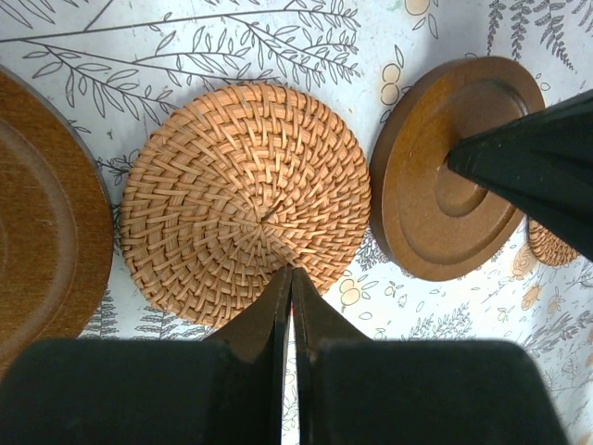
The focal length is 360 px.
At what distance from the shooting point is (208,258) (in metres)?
0.132

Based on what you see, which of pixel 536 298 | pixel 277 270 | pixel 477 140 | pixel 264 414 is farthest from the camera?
pixel 536 298

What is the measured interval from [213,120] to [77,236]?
54 millimetres

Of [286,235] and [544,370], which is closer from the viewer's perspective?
[286,235]

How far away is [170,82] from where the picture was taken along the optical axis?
11.4 cm

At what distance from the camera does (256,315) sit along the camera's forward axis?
9.0cm

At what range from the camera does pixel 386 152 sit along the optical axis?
15.0 cm

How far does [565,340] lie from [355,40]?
32.6 centimetres

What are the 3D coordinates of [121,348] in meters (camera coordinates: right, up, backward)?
(-0.016, -0.011, -0.033)

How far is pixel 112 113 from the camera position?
0.360ft

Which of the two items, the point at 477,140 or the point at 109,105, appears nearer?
the point at 109,105

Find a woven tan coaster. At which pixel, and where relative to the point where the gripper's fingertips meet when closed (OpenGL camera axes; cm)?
(246, 205), offset (-1.5, 2.7, 1.8)

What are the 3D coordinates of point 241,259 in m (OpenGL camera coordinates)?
(-0.022, -0.012, -0.139)

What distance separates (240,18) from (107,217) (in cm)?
7.6

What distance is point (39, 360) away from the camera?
0.032 metres

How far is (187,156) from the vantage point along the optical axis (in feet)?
0.378

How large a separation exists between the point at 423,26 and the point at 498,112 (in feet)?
0.191

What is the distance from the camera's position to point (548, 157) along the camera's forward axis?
13.4 cm

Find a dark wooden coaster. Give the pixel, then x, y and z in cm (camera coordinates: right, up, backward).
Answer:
(42,213), at (-7.3, 0.4, -10.1)
